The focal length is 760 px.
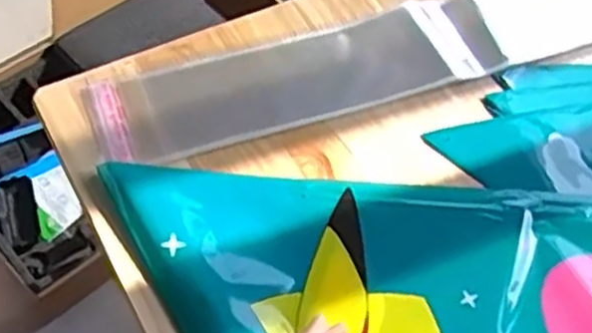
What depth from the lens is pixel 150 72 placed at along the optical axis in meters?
0.64

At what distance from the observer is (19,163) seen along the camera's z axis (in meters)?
1.14

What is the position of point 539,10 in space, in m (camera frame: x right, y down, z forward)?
(0.230, -0.147, 0.727)

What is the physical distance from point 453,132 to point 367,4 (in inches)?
6.68

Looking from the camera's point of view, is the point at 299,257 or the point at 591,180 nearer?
the point at 299,257

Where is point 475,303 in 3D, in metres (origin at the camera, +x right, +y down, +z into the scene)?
(0.131, 0.100, 0.560)

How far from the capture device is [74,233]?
1118mm

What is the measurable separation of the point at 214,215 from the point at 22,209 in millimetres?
648

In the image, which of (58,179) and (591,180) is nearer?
(591,180)

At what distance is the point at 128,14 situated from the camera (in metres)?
1.28

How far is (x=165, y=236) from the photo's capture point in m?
0.55

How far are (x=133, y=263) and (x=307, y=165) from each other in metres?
0.16

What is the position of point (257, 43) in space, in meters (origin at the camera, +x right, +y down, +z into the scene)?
(-0.034, -0.109, 0.677)

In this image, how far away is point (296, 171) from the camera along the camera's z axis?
1.995 feet

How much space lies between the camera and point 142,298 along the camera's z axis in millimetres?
541

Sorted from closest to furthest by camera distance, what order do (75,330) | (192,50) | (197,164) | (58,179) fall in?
(197,164) → (192,50) → (75,330) → (58,179)

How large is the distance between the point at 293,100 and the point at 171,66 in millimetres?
108

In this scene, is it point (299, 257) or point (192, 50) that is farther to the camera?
point (192, 50)

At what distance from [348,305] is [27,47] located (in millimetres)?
884

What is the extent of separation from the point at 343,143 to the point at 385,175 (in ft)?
0.15

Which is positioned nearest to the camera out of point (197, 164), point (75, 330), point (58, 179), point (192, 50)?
point (197, 164)

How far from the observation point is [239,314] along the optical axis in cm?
53.3

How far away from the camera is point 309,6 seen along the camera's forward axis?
708mm
